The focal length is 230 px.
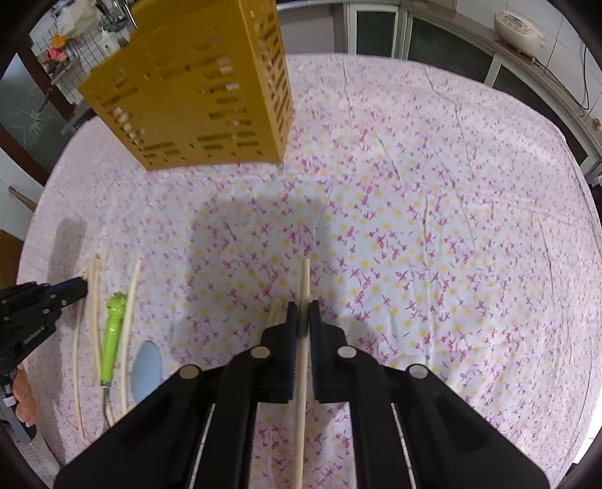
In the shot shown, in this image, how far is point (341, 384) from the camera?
6.5 centimetres

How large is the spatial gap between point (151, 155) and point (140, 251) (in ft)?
0.299

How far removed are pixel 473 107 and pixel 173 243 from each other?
347 mm

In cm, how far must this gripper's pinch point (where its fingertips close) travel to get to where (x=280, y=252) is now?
4.1

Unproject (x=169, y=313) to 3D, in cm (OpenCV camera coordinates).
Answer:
(-9.4, 4.7, 14.1)

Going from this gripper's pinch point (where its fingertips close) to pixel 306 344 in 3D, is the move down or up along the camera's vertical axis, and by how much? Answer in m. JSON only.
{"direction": "down", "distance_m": 0.019}

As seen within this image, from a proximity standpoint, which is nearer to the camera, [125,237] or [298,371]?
[298,371]

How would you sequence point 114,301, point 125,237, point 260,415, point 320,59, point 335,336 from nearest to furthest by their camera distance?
1. point 335,336
2. point 260,415
3. point 114,301
4. point 125,237
5. point 320,59

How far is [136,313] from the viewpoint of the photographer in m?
0.144

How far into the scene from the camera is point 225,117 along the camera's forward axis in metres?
0.134

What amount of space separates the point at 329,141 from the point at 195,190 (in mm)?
119

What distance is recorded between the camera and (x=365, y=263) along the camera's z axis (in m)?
0.140

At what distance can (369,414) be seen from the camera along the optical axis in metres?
0.047

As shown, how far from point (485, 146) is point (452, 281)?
155mm

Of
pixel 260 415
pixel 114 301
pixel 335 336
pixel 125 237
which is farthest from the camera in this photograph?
pixel 125 237

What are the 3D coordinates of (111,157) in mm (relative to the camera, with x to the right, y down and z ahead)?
(-256, -121, 216)

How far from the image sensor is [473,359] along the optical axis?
10.7cm

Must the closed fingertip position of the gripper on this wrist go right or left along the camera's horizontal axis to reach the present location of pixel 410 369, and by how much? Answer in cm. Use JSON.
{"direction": "right", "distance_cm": 3.5}

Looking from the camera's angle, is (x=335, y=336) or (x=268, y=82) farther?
(x=268, y=82)

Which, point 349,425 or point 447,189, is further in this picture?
point 447,189

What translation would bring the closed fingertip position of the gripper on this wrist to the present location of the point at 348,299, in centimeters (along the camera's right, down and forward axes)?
(2.7, -0.5, 0.5)

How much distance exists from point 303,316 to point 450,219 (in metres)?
0.123

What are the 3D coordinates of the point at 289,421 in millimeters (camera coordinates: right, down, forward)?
(-7, 105, 111)

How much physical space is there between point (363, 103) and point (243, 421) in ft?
0.810

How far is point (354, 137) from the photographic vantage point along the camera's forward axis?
0.579 ft

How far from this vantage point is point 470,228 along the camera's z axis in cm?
13.8

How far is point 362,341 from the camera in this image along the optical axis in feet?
0.407
